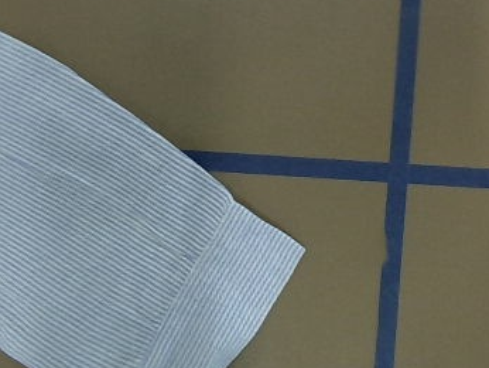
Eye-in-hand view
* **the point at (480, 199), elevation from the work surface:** 0 millimeters
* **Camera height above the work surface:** 329 millimeters
